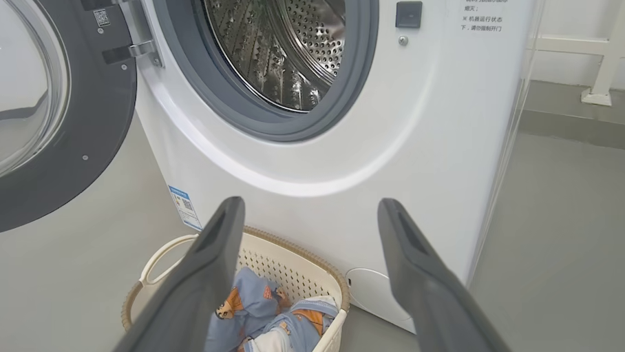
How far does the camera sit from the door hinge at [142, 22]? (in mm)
Around 494mm

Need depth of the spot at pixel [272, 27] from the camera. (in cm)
Around 74.5cm

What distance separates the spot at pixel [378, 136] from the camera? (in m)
Around 0.382m

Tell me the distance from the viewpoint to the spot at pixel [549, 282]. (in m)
Around 0.591m

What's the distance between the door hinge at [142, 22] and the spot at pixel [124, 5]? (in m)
Around 0.032m

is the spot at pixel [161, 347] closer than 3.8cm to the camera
No

